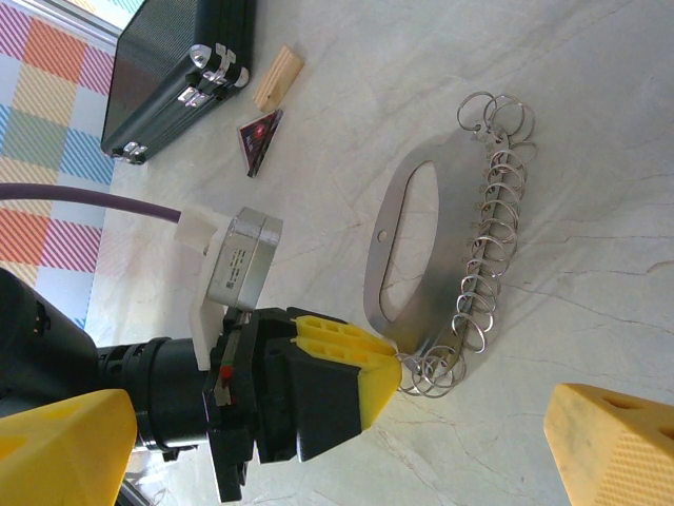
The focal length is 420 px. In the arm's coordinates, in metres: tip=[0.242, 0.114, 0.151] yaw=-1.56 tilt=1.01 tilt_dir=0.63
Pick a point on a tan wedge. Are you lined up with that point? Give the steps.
Tan wedge: at (277, 74)
Spot straight below the gripper: (546, 393)
Offset right in the picture ≈ -0.187 m
Offset up in the picture ≈ 0.283 m
Picture right, in the arm's axes = (cos(yaw), sin(yaw)) = (cos(-1.56), sin(-1.56)) = (0.011, -1.000)
Picture up, in the arm's axes = (-sin(yaw), cos(yaw)) = (1.000, 0.011)
Move = offset right * picture right + offset up * picture up = -0.187 * (0.011, -1.000) + 0.283 * (1.000, 0.011) = (0.281, 0.190) m
Goal = tip + move = (0.242, 0.114) + (0.281, 0.190) = (0.523, 0.304) m
Length of the move = sqrt(0.281^2 + 0.190^2) = 0.339 m
Lined up (within 0.02 m)? 0.339 >= 0.02, so no
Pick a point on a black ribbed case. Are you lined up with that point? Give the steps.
Black ribbed case: at (179, 63)
Spot straight below the gripper: (546, 393)
Offset right in the picture ≈ -0.285 m
Offset up in the picture ≈ 0.324 m
Picture right, in the arm's axes = (cos(yaw), sin(yaw)) = (cos(-1.56), sin(-1.56)) = (0.011, -1.000)
Picture up, in the arm's axes = (-sin(yaw), cos(yaw)) = (1.000, 0.011)
Move = offset right * picture right + offset up * picture up = -0.285 * (0.011, -1.000) + 0.324 * (1.000, 0.011) = (0.321, 0.289) m
Goal = tip + move = (0.242, 0.114) + (0.321, 0.289) = (0.563, 0.403) m
Length of the move = sqrt(0.321^2 + 0.289^2) = 0.432 m
Lined up (within 0.02 m)? 0.432 >= 0.02, so no
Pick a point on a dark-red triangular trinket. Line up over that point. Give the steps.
Dark-red triangular trinket: at (258, 140)
Spot straight below the gripper: (546, 393)
Offset right in the picture ≈ -0.224 m
Offset up in the picture ≈ 0.231 m
Picture right, in the arm's axes = (cos(yaw), sin(yaw)) = (cos(-1.56), sin(-1.56)) = (0.011, -1.000)
Picture up, in the arm's axes = (-sin(yaw), cos(yaw)) = (1.000, 0.011)
Move = offset right * picture right + offset up * picture up = -0.224 * (0.011, -1.000) + 0.231 * (1.000, 0.011) = (0.229, 0.227) m
Goal = tip + move = (0.242, 0.114) + (0.229, 0.227) = (0.471, 0.341) m
Length of the move = sqrt(0.229^2 + 0.227^2) = 0.322 m
Lined up already (within 0.02 m)? 0.322 >= 0.02, so no
